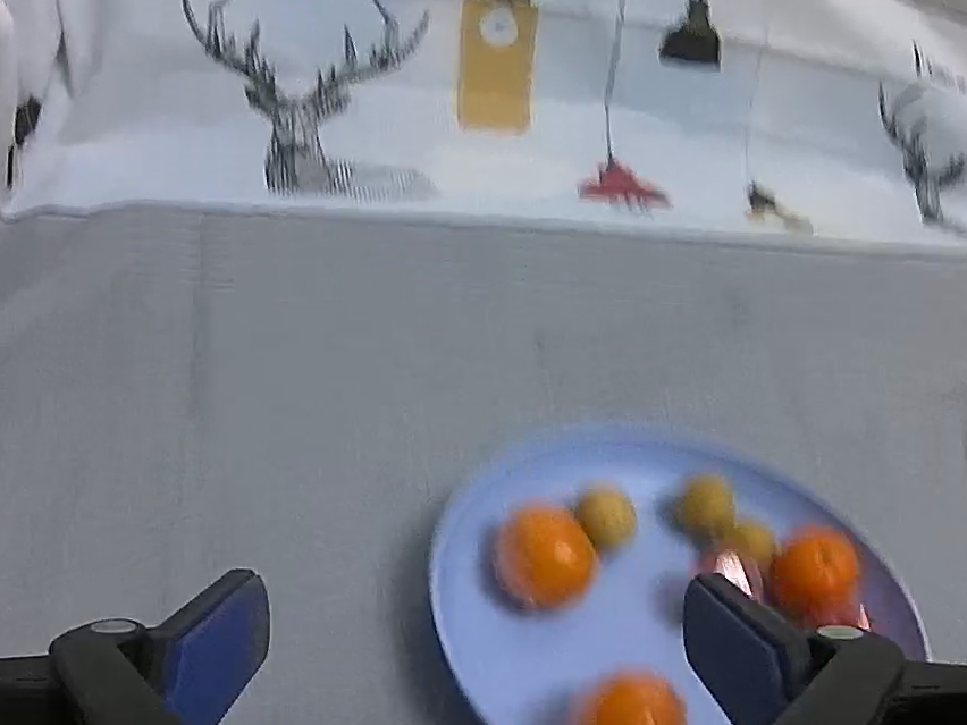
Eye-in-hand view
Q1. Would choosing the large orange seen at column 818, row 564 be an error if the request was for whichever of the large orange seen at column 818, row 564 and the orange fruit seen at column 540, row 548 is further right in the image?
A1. No.

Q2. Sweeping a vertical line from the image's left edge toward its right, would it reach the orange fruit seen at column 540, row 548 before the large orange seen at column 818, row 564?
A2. Yes.

